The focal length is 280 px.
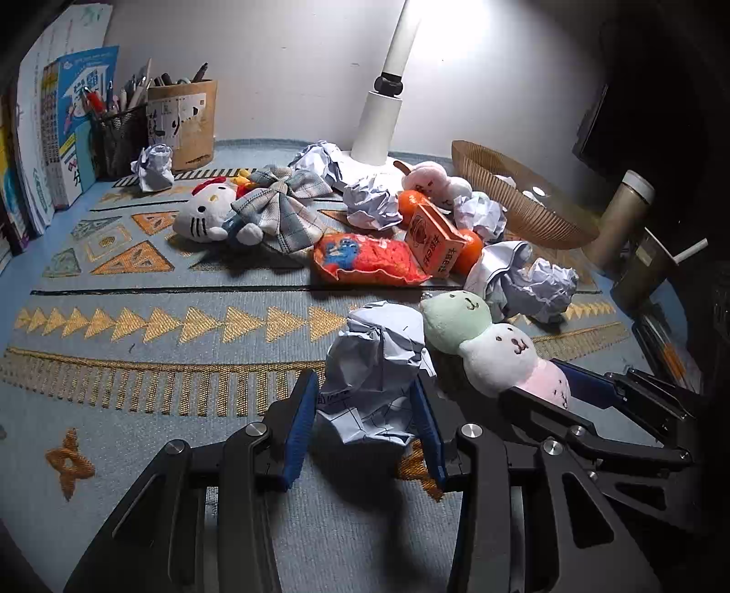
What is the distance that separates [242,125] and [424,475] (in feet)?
1.52

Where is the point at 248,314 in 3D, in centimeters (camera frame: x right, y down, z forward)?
(-7.0, 0.6, 16.5)

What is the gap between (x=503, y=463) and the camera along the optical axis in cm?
6.0

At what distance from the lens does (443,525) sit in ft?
0.34

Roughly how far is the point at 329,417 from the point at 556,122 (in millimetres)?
661

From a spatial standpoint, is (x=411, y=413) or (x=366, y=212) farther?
(x=366, y=212)

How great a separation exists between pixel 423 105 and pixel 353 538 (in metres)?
0.51

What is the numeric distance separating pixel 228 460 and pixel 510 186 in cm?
33.5

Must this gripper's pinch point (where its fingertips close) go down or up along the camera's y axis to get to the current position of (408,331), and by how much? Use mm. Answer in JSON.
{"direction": "up", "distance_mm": 24}

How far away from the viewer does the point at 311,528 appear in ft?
0.31

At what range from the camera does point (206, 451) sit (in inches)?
2.71

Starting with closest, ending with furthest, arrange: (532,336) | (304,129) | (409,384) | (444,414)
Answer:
(444,414), (409,384), (532,336), (304,129)

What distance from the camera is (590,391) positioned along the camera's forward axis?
0.394ft

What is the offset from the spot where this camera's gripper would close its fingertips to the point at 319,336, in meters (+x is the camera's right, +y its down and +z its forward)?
(-0.025, -0.015, 0.037)

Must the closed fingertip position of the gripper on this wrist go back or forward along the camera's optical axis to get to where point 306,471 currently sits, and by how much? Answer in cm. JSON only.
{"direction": "back", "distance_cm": 1.8}

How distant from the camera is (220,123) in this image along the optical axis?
1.036ft

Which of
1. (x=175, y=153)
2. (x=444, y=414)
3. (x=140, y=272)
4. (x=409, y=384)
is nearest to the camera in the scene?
(x=444, y=414)

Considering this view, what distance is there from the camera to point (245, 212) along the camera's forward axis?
0.17 meters

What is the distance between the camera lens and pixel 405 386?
108mm

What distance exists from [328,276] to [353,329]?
8.1 centimetres

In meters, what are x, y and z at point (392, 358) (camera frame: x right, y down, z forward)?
(0.011, 0.020, 0.103)

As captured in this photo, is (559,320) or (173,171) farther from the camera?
(173,171)

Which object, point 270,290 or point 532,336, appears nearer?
point 270,290

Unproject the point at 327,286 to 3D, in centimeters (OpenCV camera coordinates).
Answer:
(-2.4, -1.3, 19.8)

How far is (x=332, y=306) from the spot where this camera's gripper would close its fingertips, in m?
0.07

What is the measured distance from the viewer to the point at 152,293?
0.511 feet

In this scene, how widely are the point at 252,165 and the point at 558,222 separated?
1.264ft
